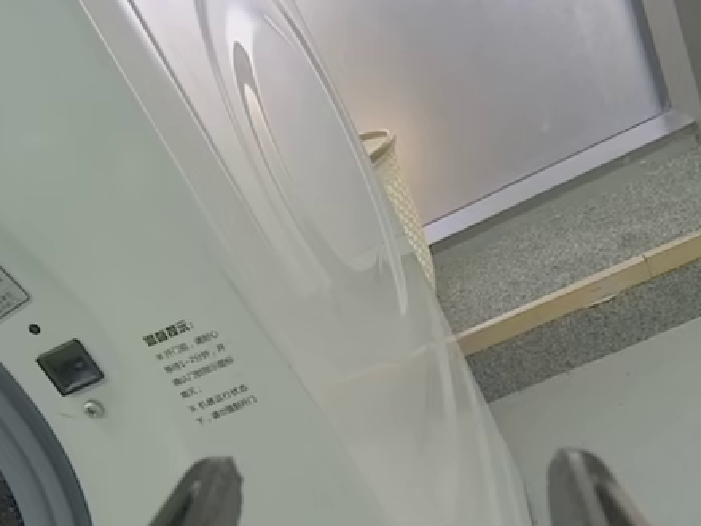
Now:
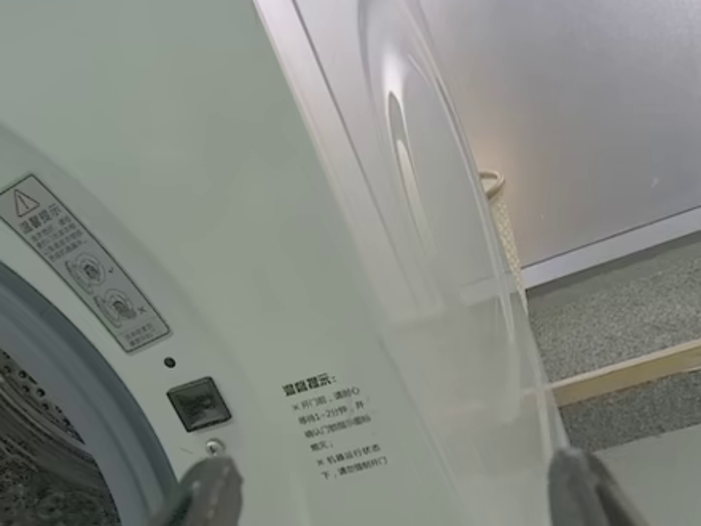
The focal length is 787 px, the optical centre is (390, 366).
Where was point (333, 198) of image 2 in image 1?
[165, 147]
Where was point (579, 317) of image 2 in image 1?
[484, 266]
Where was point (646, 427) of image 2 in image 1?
[555, 365]
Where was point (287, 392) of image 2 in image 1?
[148, 343]
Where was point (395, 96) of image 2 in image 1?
[242, 47]
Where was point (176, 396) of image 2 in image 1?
[45, 361]
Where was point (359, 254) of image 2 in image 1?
[198, 200]
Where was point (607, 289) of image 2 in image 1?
[510, 236]
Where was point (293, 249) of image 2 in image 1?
[135, 201]
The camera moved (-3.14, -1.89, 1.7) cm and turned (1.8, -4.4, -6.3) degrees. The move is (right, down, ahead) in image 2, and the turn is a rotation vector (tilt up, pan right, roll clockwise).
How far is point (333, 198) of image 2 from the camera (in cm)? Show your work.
In image 1: (165, 147)
Lens distortion: small
Without the rotation = (165, 147) rotated by (-1.8, 4.4, 6.3) degrees = (254, 158)
Disparity in x = 254 - 333 = -79 px
Pixels from centre = 254 - 390 = -136 px
Depth = (focal length × move right - pixels from centre × move ahead) / disparity = (787 × (-3.14) - (-136) × 1.7) / (-79) = (-2471.18 - (-231.2)) / (-79) = -2239.98 / (-79) = 28.4 cm
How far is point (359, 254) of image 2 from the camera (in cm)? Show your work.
In image 1: (198, 200)
Lens distortion: small
Without the rotation = (198, 200) rotated by (-1.8, 4.4, 6.3) degrees = (279, 212)
Disparity in x = 279 - 359 = -80 px
Pixels from centre = 279 - 390 = -111 px
Depth = (focal length × move right - pixels from centre × move ahead) / disparity = (787 × (-3.14) - (-111) × 1.7) / (-80) = (-2471.18 - (-188.7)) / (-80) = -2282.48 / (-80) = 28.5 cm
